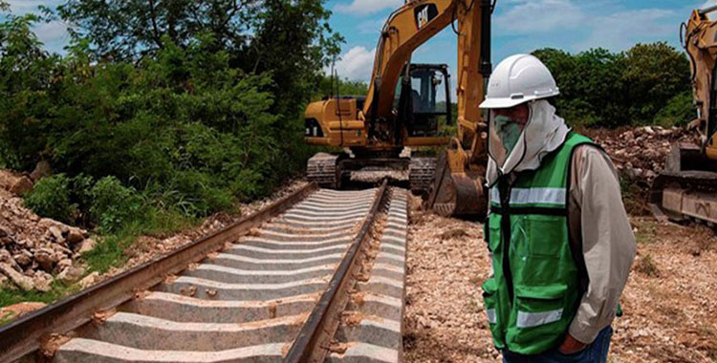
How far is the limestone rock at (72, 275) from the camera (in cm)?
643.8
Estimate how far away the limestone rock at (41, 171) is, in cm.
911.7
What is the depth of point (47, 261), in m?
6.605
